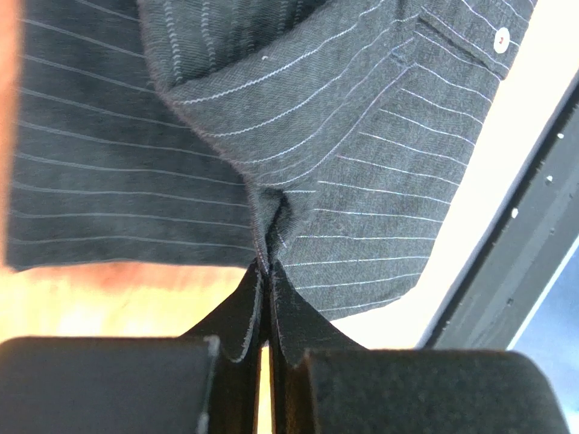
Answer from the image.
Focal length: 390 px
<question>Estimate the distance between the camera and the surface at (41, 270). [cm]</question>
<answer>Looks like 17.9 centimeters.</answer>
<question>For this image, determine the depth of the surface at (344, 417). [cm]</question>
<answer>Roughly 3.0 centimeters from the viewpoint.</answer>
<question>In terms of depth, which comes first from the camera: the surface at (114, 32) or the surface at (417, 93)?</question>
<answer>It's the surface at (114, 32).</answer>
<question>I'd like to know how much farther the surface at (513, 197) is than the surface at (114, 73) from where the camera is. [cm]</question>
<answer>Looks like 18.0 centimeters.</answer>
<question>Please compute the straight-line distance between the surface at (417, 93) and the surface at (344, 417). [cm]</question>
<answer>About 19.9 centimeters, straight-line.</answer>
<question>Give me the depth of the surface at (378, 98). [cm]</question>
<answer>18.9 centimeters or so.</answer>
